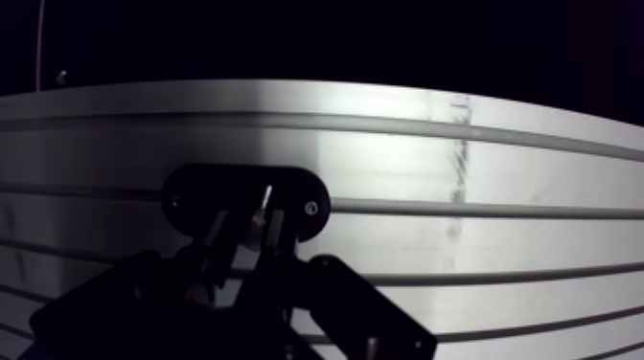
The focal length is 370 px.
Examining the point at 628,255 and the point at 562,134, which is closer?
the point at 562,134

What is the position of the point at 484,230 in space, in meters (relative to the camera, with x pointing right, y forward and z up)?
(0.111, 0.228, -0.027)

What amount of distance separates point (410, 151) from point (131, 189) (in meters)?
0.18

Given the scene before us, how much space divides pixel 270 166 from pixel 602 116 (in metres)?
0.24

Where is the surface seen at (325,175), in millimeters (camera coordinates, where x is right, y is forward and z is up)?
(4, 220, 9)

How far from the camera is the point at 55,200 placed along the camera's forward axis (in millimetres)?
224

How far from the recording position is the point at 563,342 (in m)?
0.25

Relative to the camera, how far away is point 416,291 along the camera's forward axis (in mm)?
238

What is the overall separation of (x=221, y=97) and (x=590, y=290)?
12.74 inches

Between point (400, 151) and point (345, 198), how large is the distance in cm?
4.4

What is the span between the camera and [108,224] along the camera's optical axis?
228mm

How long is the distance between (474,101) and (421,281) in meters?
0.12

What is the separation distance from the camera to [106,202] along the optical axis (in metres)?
0.23

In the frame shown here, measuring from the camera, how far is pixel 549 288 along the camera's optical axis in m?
0.24

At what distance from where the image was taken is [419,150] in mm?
216

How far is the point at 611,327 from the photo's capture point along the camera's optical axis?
252 mm

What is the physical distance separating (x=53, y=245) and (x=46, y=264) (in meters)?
0.02

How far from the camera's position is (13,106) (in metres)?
0.21

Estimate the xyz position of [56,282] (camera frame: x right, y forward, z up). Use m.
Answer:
(-0.217, 0.240, -0.077)
